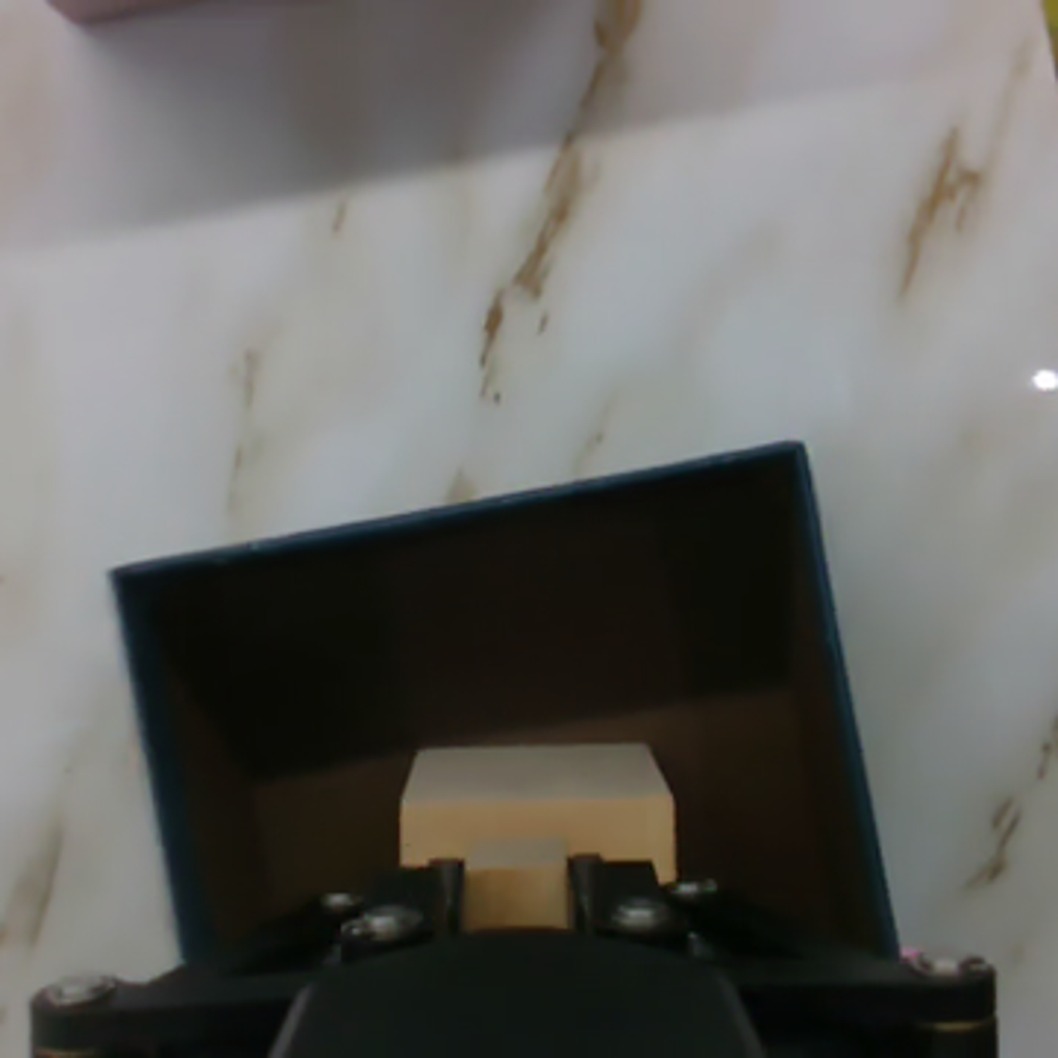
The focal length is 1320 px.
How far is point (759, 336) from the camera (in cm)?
33.8
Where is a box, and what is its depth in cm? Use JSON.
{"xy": [592, 612], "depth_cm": 33.9}
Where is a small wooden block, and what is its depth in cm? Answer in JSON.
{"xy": [583, 794], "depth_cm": 27.6}
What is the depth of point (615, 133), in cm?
33.6
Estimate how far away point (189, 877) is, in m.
0.278
